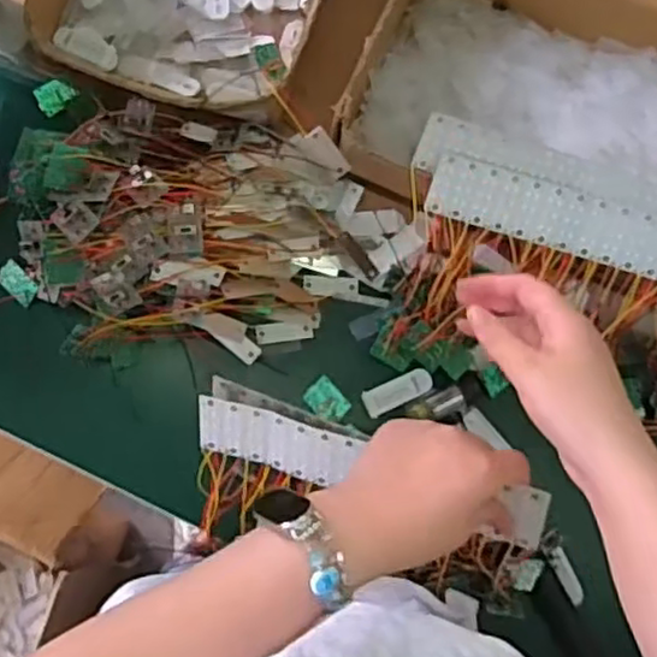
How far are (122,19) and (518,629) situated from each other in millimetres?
591

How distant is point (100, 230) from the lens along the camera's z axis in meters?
0.58

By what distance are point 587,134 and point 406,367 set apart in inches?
9.71

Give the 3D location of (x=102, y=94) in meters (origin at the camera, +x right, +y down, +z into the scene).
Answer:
(-0.198, -0.204, 0.648)

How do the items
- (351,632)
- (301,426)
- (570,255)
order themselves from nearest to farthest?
(351,632), (301,426), (570,255)

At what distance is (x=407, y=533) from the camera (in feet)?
1.41

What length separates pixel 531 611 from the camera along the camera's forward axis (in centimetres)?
64.3

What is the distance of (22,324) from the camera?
635 mm

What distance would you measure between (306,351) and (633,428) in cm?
29.2

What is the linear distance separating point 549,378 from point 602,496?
0.06 metres

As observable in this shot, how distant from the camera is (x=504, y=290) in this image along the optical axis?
46.8cm

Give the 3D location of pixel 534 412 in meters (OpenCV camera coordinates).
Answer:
(0.107, 0.042, 0.429)

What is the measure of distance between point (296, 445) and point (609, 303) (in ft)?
0.90

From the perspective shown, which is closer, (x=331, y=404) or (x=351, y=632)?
(x=351, y=632)

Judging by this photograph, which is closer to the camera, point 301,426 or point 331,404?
point 301,426

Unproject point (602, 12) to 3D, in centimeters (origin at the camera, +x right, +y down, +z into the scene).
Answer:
(24.0, -27.8, 67.3)

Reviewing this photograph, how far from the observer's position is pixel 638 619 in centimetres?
41.3

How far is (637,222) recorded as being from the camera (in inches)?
22.56

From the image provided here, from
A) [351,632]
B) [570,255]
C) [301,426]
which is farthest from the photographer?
[570,255]

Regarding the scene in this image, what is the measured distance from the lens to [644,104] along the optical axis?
0.65 metres

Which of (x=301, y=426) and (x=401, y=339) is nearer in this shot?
(x=301, y=426)

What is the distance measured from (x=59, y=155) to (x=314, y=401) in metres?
0.28

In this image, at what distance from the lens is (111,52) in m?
0.64
